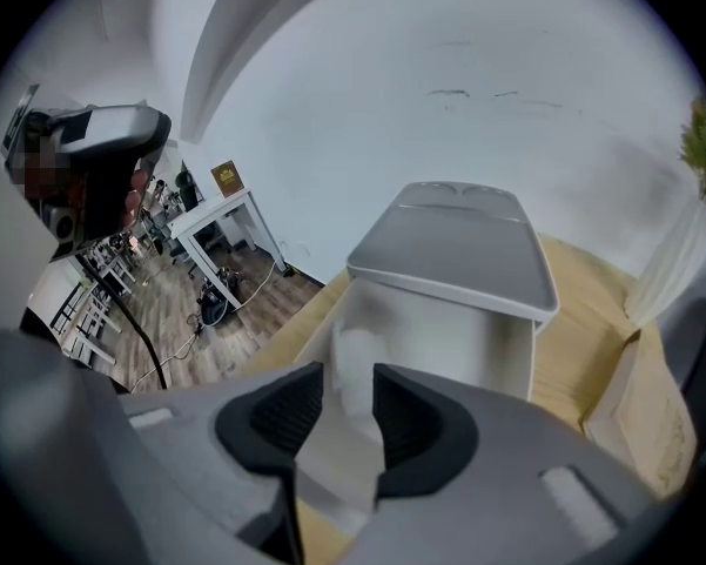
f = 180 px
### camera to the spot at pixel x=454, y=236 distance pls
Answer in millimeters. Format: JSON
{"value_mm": 179}

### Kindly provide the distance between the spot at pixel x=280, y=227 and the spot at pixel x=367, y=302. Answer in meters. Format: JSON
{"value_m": 1.082}

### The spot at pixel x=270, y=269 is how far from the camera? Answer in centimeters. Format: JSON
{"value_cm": 145.0}

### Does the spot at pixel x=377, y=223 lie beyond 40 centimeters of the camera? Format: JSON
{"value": false}

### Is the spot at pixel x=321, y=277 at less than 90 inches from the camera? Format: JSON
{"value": true}

